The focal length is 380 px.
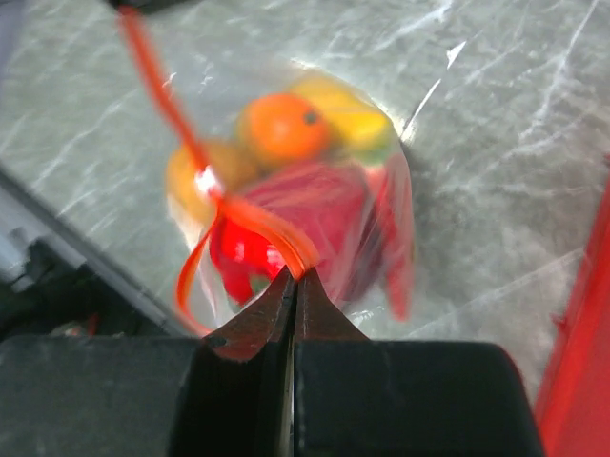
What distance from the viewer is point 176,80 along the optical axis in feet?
1.416

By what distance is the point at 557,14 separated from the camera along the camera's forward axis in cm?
31.6

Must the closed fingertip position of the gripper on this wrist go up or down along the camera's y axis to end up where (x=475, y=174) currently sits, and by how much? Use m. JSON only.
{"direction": "up", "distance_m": 0.067}

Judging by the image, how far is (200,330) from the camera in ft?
1.519

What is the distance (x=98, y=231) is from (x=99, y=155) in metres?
0.100

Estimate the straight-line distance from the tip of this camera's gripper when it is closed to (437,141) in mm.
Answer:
261

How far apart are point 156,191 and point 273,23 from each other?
0.237m

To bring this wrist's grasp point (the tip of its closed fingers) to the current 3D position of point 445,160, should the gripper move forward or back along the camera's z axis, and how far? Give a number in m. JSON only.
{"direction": "forward", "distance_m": 0.206}

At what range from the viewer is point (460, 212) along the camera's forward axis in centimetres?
35.7

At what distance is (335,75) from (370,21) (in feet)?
0.194

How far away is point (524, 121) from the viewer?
332 mm

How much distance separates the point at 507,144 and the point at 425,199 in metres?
0.087

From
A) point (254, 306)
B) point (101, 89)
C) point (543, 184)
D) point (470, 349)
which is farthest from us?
point (101, 89)

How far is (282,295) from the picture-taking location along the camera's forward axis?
107 mm

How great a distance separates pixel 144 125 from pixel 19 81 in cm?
21.5

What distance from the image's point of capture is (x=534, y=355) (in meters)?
0.352

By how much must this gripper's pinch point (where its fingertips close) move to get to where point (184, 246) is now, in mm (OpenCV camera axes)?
(-150, 5, 306)

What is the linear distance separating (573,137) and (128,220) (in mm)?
493

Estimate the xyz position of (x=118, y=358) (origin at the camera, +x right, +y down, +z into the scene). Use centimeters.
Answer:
(-1.7, 1.2, 3.3)

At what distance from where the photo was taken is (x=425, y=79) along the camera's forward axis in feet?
1.155

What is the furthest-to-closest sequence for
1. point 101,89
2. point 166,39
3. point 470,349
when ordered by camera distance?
1. point 101,89
2. point 166,39
3. point 470,349

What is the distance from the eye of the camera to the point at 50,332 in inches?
17.26

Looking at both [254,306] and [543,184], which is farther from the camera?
[543,184]

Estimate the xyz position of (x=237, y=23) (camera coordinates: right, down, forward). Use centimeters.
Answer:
(-8.0, -22.0, 40.1)

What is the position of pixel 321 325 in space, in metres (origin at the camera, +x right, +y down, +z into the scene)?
(0.002, 0.023, 0.086)

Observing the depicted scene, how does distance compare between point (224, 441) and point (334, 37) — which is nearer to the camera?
point (224, 441)

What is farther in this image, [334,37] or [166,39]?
[166,39]
